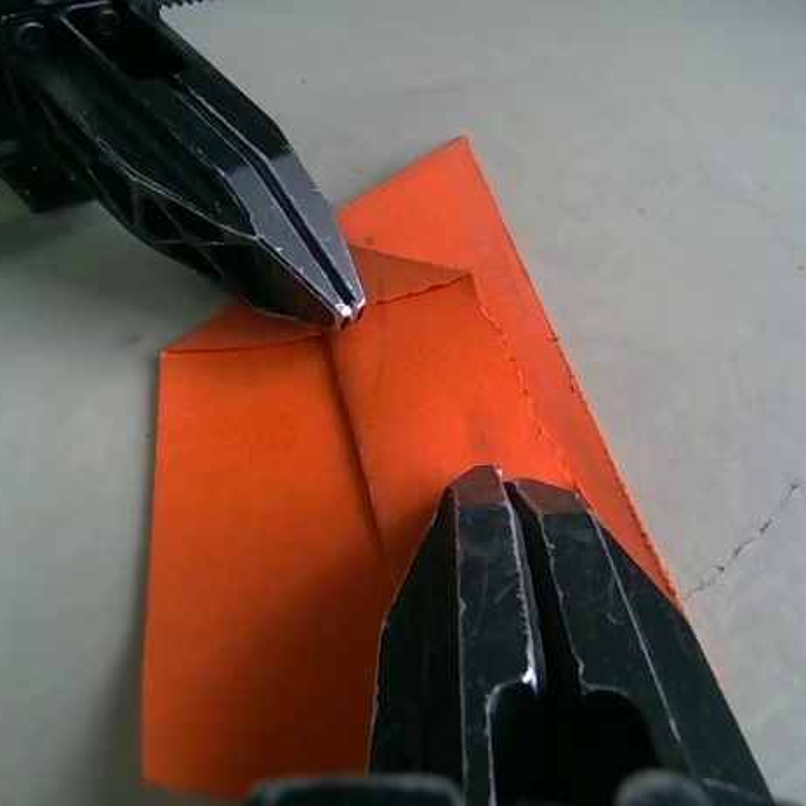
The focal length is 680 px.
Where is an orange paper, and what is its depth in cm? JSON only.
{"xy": [311, 450], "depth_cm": 11.4}
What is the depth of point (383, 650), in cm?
6.7
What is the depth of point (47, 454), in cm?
10.7
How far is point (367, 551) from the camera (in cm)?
10.1
